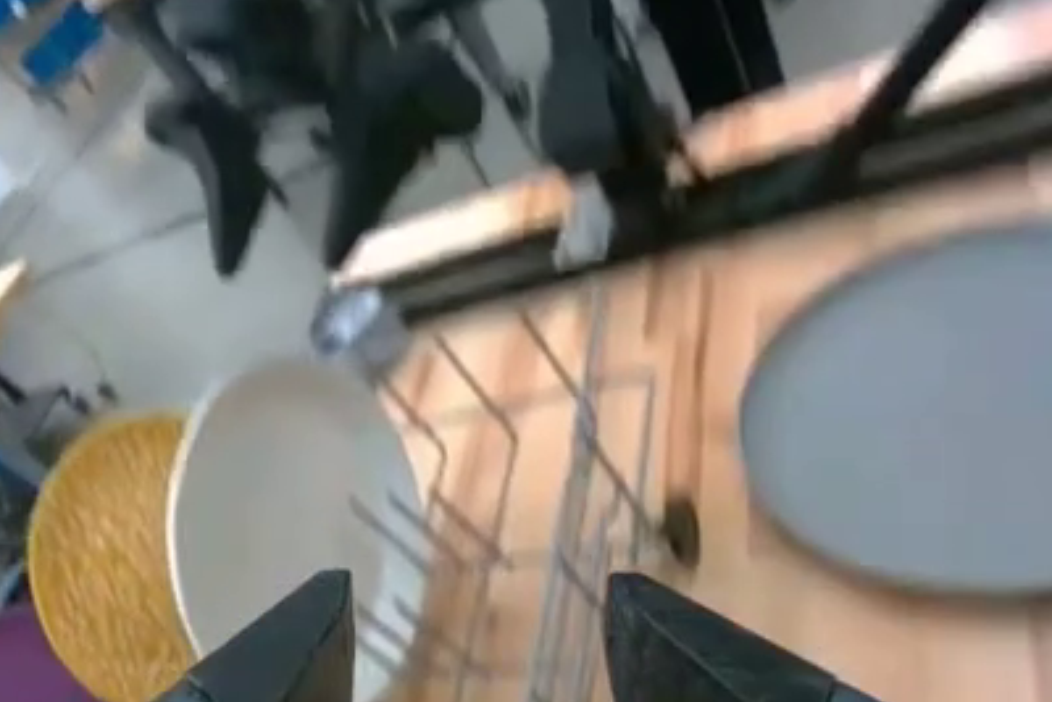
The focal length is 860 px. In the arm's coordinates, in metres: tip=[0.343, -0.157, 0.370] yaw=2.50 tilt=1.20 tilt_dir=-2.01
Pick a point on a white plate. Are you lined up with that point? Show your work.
White plate: pixel (287, 453)
Going straight down, the gripper lands: below the image
Error right in the image ~ -0.199 m
Error up in the image ~ 0.310 m
Image right, in the arm's axes = (cos(yaw), sin(yaw)) = (cos(2.50), sin(2.50)) = (-0.801, 0.598)
Image up, in the arm's axes = (-sin(yaw), cos(yaw)) = (-0.598, -0.801)
Move = error right * image right + error up * image up = -0.199 * (-0.801, 0.598) + 0.310 * (-0.598, -0.801) = (-0.026, -0.367) m
New position = tip + move = (0.343, -0.157) + (-0.026, -0.367) = (0.317, -0.524) m
Length of the move = sqrt((-0.026)**2 + (-0.367)**2) = 0.368 m
Lined up (within 0.02 m)? 0.368 >= 0.02, so no
